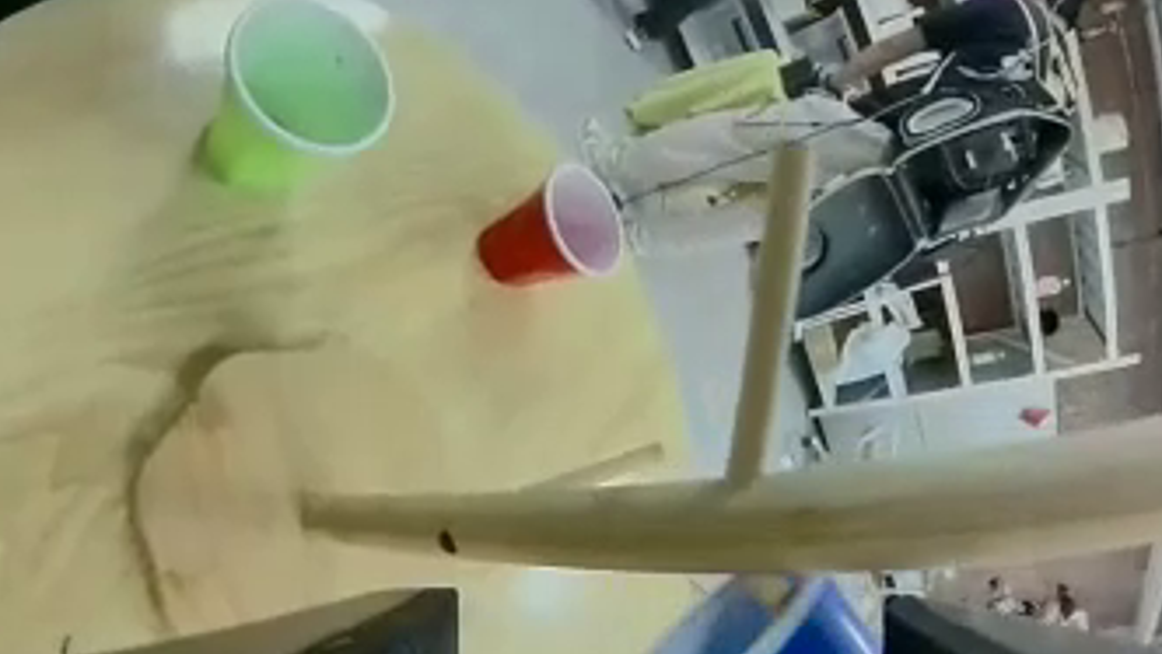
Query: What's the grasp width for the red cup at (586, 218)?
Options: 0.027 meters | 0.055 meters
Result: 0.055 meters
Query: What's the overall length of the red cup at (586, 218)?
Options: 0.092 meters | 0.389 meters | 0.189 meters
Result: 0.092 meters
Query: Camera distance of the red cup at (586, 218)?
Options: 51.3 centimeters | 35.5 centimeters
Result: 35.5 centimeters
